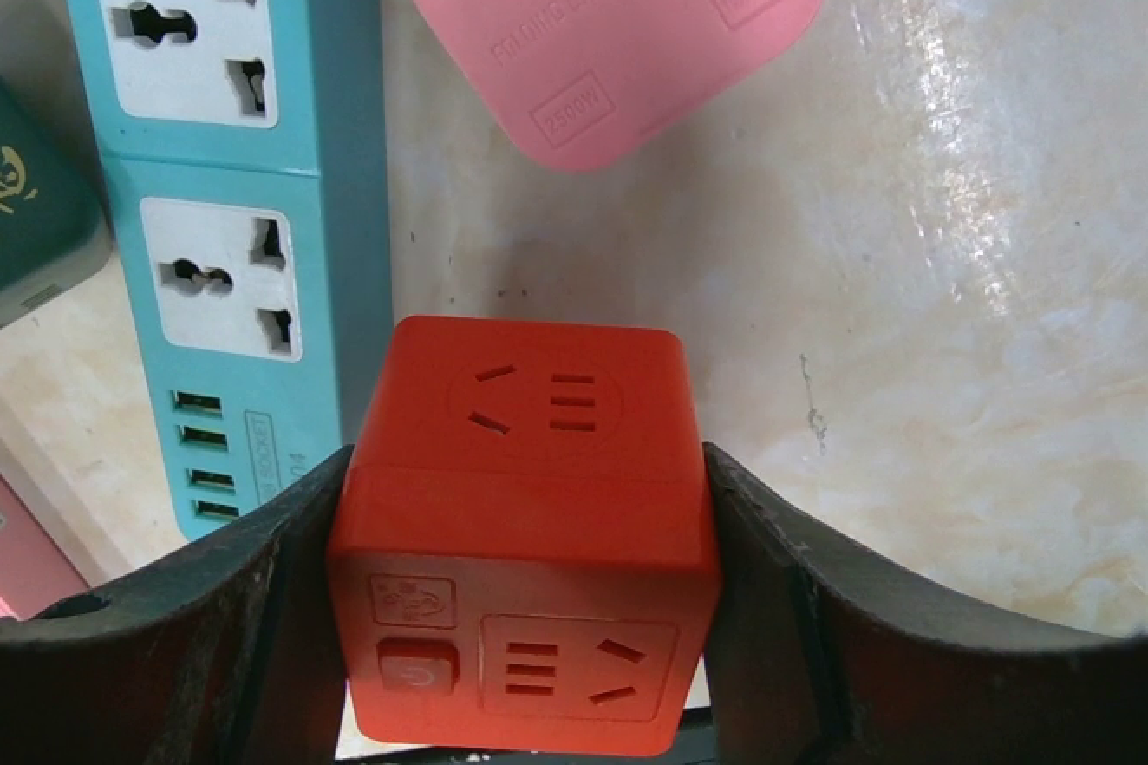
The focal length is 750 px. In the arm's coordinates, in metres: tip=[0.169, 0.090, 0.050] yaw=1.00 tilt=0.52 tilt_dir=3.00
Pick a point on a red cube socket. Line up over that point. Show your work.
Red cube socket: pixel (522, 561)
Spot straight below the gripper: (532, 457)
Gap right in the picture: about 0.009 m
Gap up in the picture: about 0.007 m, after correcting for the viewing angle (in raw pixels, the point is below the landing spot)
Picture right, in the arm's axes = (cos(yaw), sin(yaw)) = (cos(1.00), sin(1.00)) = (0.540, 0.841)
Picture up, in the arm's axes = (-sin(yaw), cos(yaw)) = (-0.841, 0.540)
Move = gap right * picture right + gap up * picture up = 0.009 * (0.540, 0.841) + 0.007 * (-0.841, 0.540) = (-0.001, 0.011) m
Goal = tip + move = (0.169, 0.090) + (-0.001, 0.011) = (0.168, 0.101) m
Distance to move = sqrt((-0.001)^2 + 0.011^2) = 0.011 m
Lined up before the move (within 0.02 m)? 0.011 < 0.02, so yes
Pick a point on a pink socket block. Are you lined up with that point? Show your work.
Pink socket block: pixel (599, 26)
Spot straight below the gripper: (532, 457)
Gap right in the picture: about 0.008 m
Gap up in the picture: about 0.079 m
Picture right, in the arm's axes = (cos(yaw), sin(yaw)) = (cos(1.00), sin(1.00)) = (0.540, 0.841)
Picture up, in the arm's axes = (-sin(yaw), cos(yaw)) = (-0.841, 0.540)
Move = gap right * picture right + gap up * picture up = 0.008 * (0.540, 0.841) + 0.079 * (-0.841, 0.540) = (-0.062, 0.049) m
Goal = tip + move = (0.169, 0.090) + (-0.062, 0.049) = (0.107, 0.139) m
Distance to move = sqrt((-0.062)^2 + 0.049^2) = 0.079 m
Lined up (within 0.02 m)? 0.079 >= 0.02, so no
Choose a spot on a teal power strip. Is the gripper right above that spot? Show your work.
Teal power strip: pixel (228, 28)
Spot straight below the gripper: (532, 457)
Gap right in the picture: about -0.058 m
Gap up in the picture: about 0.078 m
Picture right, in the arm's axes = (cos(yaw), sin(yaw)) = (cos(1.00), sin(1.00)) = (0.540, 0.841)
Picture up, in the arm's axes = (-sin(yaw), cos(yaw)) = (-0.841, 0.540)
Move = gap right * picture right + gap up * picture up = -0.058 * (0.540, 0.841) + 0.078 * (-0.841, 0.540) = (-0.097, -0.007) m
Goal = tip + move = (0.169, 0.090) + (-0.097, -0.007) = (0.072, 0.083) m
Distance to move = sqrt((-0.097)^2 + (-0.007)^2) = 0.097 m
Lined up (within 0.02 m)? 0.097 >= 0.02, so no
